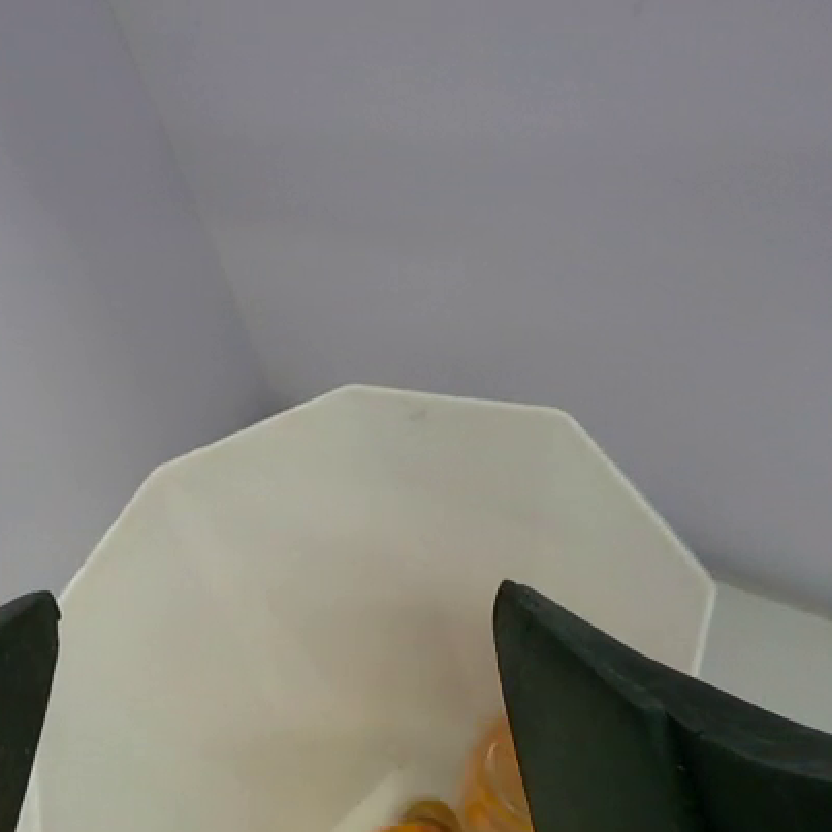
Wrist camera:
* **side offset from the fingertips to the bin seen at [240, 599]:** left by 2 centimeters
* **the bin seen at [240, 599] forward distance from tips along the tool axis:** 11 centimeters
